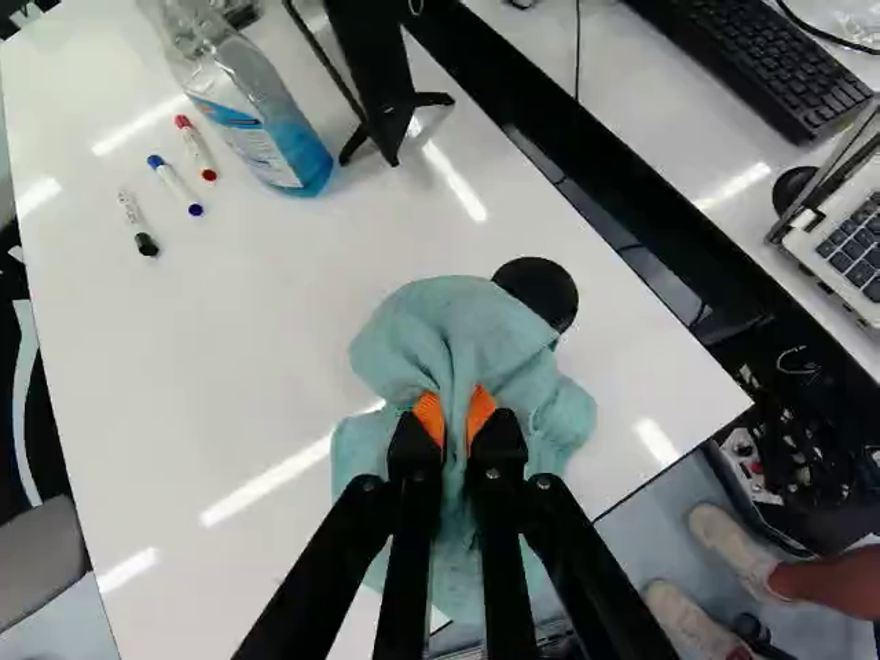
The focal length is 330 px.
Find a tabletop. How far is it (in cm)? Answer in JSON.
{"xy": [274, 359], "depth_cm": 33.7}
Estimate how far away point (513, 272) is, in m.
0.332
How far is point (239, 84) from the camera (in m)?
0.268
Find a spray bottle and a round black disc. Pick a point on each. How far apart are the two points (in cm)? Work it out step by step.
Spray bottle: pixel (263, 117), depth ≈ 28.7 cm
Round black disc: pixel (538, 292), depth ≈ 32.3 cm
Difference in the image plane ≈ 29.2 cm
Depth difference = 32.3 - 28.7 = 3.6 cm
Distance = sqrt(difference in the image plane^2 + depth difference^2) = sqrt(29.2^2 + 3.6^2) = 29.4 cm
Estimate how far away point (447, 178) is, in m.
0.371
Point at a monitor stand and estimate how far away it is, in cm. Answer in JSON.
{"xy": [381, 83], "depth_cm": 27.1}
